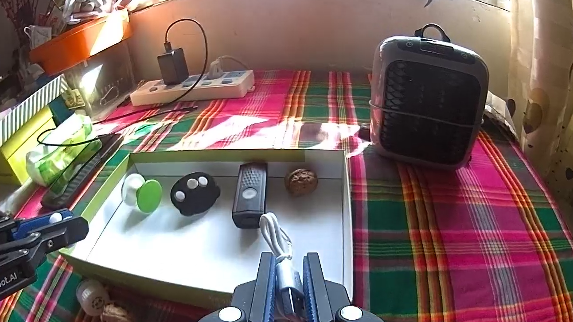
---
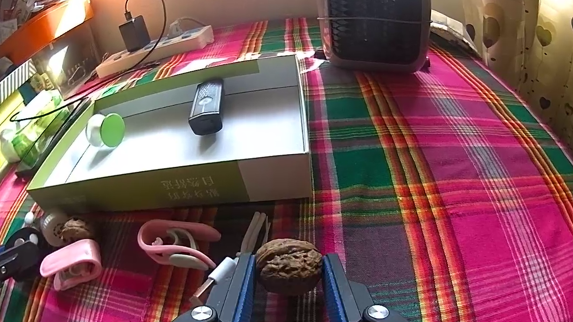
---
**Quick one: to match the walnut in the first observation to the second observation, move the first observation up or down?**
down

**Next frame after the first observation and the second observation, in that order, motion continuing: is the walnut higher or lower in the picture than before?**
lower

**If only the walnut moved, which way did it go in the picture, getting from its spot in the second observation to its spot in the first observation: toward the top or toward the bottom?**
toward the top

